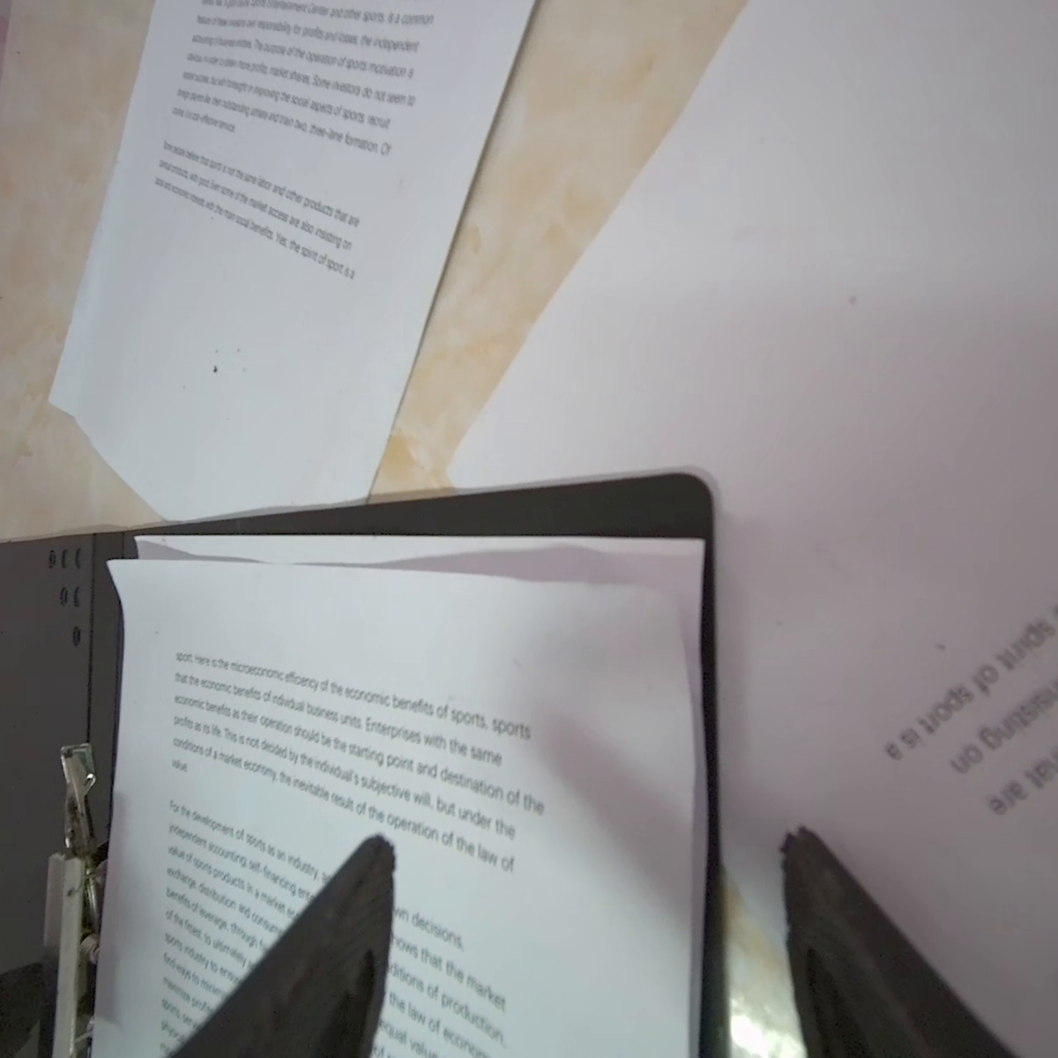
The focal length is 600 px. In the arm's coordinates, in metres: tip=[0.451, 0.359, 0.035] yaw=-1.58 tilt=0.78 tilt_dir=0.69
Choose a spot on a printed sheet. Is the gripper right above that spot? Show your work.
Printed sheet: pixel (402, 685)
Spot straight below the gripper: (633, 830)
Gap right in the picture ≈ -0.060 m
Gap up in the picture ≈ 0.020 m
Picture right, in the arm's axes = (cos(yaw), sin(yaw)) = (cos(-1.58), sin(-1.58)) = (-0.009, -1.000)
Picture up, in the arm's axes = (-sin(yaw), cos(yaw)) = (1.000, -0.009)
Move = gap right * picture right + gap up * picture up = -0.060 * (-0.009, -1.000) + 0.020 * (1.000, -0.009) = (0.021, 0.060) m
Target = tip + move = (0.451, 0.359) + (0.021, 0.060) = (0.472, 0.419) m
Distance to move = sqrt(0.021^2 + 0.060^2) = 0.064 m
Lined up (within 0.02 m)? 0.064 >= 0.02, so no
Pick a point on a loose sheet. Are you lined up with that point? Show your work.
Loose sheet: pixel (935, 368)
Spot straight below the gripper: (633, 830)
Gap right in the picture ≈ 0.052 m
Gap up in the picture ≈ 0.072 m
Picture right, in the arm's axes = (cos(yaw), sin(yaw)) = (cos(-1.58), sin(-1.58)) = (-0.009, -1.000)
Picture up, in the arm's axes = (-sin(yaw), cos(yaw)) = (1.000, -0.009)
Move = gap right * picture right + gap up * picture up = 0.052 * (-0.009, -1.000) + 0.072 * (1.000, -0.009) = (0.072, -0.053) m
Target = tip + move = (0.451, 0.359) + (0.072, -0.053) = (0.523, 0.306) m
Distance to move = sqrt(0.072^2 + (-0.053)^2) = 0.089 m
Lined up (within 0.02 m)? 0.089 >= 0.02, so no
